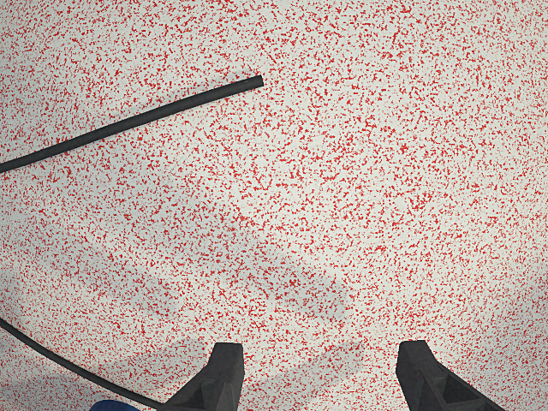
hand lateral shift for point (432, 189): 5 cm right
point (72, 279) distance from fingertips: 12 cm
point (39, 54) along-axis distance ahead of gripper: 2 cm
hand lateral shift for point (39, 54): 13 cm left
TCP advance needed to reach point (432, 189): 2 cm
